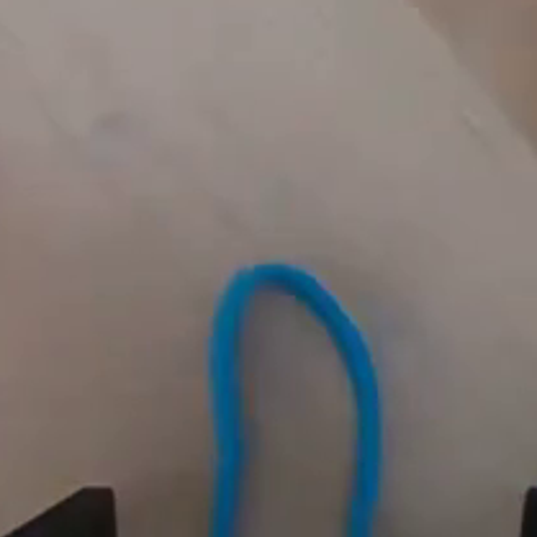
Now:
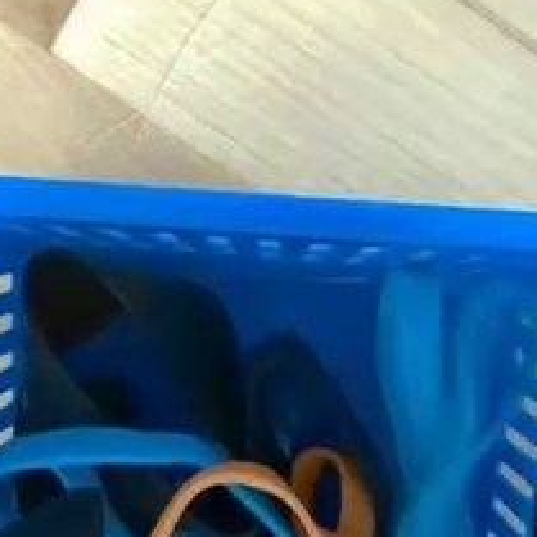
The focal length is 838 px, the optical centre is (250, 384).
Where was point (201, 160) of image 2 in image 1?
out of view
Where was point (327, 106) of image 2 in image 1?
out of view
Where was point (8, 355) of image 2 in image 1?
out of view
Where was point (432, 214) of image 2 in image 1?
out of view
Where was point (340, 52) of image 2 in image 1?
out of view
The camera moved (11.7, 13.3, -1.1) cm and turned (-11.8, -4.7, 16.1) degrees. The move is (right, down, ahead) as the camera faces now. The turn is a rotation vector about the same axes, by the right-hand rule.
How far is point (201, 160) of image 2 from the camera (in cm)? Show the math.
Match in image 1: out of view, so can't triangulate
Depth by eye: about 15.1 cm
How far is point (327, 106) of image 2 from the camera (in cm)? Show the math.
Match in image 1: out of view, so can't triangulate
Depth by eye: about 14.8 cm
